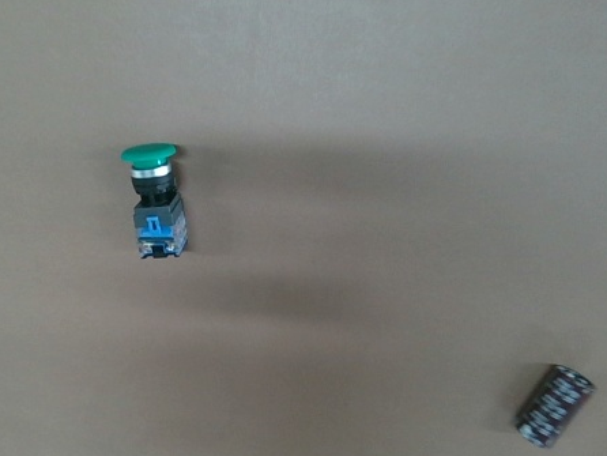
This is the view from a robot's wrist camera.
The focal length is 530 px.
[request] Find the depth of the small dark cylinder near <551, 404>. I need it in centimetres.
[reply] Roughly 40.6 cm.
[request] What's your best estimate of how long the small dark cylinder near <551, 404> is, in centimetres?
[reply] It comes to about 6.6 cm.
